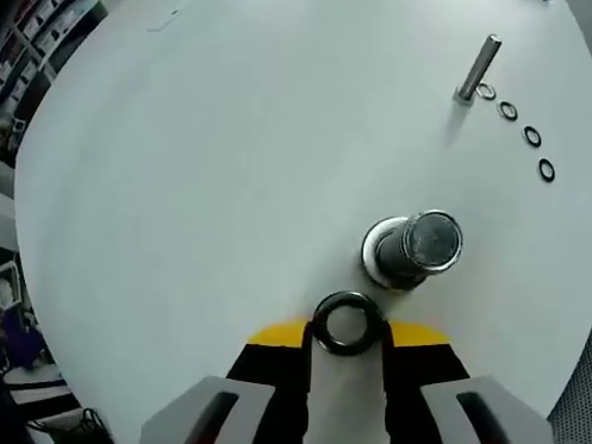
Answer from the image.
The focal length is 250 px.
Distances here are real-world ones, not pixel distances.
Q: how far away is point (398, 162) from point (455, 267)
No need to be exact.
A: Around 70 mm, point to point.
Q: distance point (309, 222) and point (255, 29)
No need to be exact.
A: My estimate is 198 mm.
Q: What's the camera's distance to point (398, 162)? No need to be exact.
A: About 136 mm from the camera.
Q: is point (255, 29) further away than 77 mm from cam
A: Yes.
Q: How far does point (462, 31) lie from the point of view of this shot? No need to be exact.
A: Around 149 mm.
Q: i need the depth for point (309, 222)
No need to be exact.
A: That's 139 mm.
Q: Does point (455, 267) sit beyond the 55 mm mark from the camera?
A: Yes.
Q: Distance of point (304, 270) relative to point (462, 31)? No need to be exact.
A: They're about 256 mm apart.
